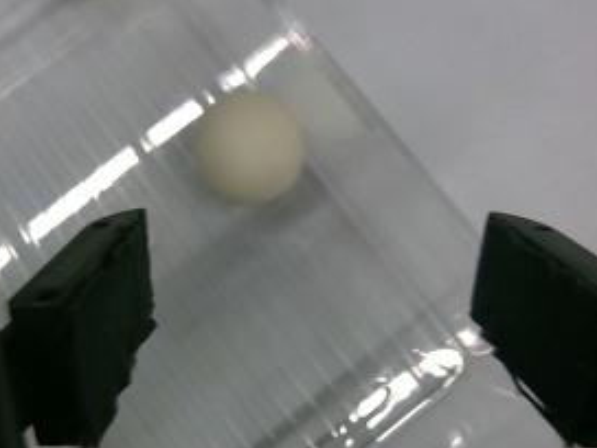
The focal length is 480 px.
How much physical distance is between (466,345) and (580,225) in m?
0.069

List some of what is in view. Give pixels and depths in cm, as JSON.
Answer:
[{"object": "tray floor", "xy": [77, 183], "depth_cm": 19.4}]

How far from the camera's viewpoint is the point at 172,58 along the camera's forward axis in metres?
0.199

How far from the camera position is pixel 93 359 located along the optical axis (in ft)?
0.234

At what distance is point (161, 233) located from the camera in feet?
0.637

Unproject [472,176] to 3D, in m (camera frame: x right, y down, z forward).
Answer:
(0.072, -0.020, 0.202)

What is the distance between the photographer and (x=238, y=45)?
201 mm

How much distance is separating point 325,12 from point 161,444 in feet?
0.631

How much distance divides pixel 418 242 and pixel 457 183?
0.030 meters

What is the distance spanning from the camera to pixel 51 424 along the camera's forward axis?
69mm

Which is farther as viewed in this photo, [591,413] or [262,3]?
[262,3]

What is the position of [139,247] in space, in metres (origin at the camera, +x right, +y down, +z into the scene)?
(-0.032, 0.005, 0.093)

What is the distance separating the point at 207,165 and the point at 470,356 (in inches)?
5.14

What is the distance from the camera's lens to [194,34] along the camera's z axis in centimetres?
20.1

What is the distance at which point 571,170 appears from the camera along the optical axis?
205 millimetres

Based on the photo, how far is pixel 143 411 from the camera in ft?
0.619

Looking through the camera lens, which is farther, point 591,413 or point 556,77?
point 556,77
